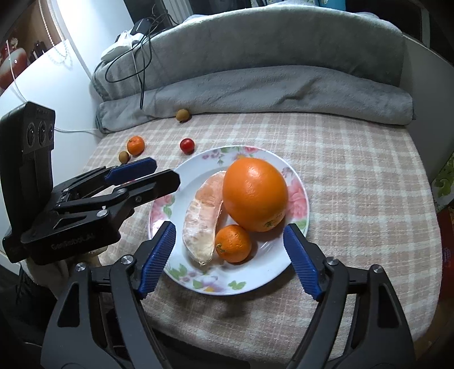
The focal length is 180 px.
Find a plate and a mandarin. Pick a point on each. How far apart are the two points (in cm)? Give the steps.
Plate: at (272, 272), depth ≈ 13.0 cm
Mandarin: at (233, 243), depth ≈ 14.8 cm
Offset across the image ≈ 4.0 cm
Depth offset = 14.8 - 13.0 = 1.8 cm
Total distance = sqrt(offset across the image^2 + depth offset^2) = sqrt(4.0^2 + 1.8^2) = 4.4 cm
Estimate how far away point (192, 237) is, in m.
0.17
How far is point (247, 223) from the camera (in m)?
0.15
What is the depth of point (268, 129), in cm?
28.1
